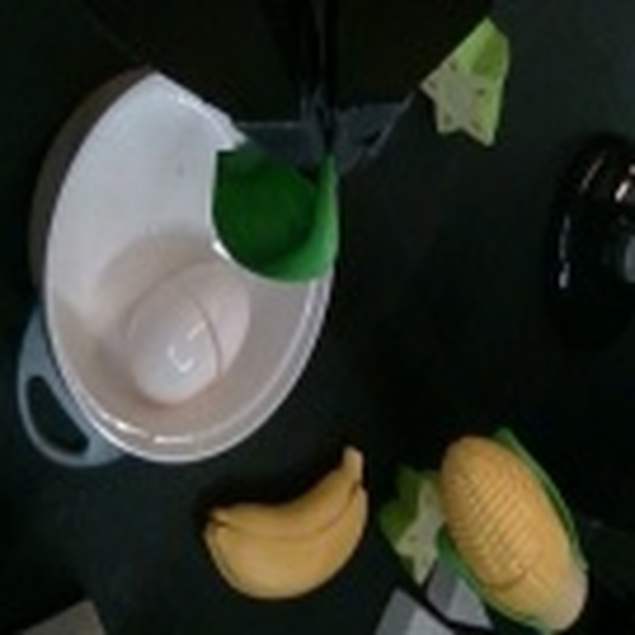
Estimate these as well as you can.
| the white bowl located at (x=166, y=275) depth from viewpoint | 321 millimetres |
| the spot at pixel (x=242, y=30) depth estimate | 89 millimetres |
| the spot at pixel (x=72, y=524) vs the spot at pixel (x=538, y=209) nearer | The spot at pixel (x=72, y=524) |
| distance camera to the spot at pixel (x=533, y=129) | 450 millimetres |
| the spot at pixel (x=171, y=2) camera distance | 82 millimetres |
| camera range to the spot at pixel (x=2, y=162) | 282 millimetres |
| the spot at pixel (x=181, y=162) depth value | 323 millimetres |
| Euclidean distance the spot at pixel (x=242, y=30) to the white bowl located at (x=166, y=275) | 239 millimetres |
